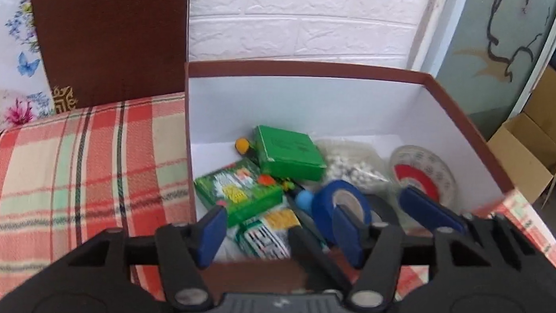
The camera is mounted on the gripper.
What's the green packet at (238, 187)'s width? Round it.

6 centimetres

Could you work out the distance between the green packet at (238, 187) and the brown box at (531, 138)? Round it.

144 centimetres

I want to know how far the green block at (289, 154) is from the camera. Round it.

27 centimetres

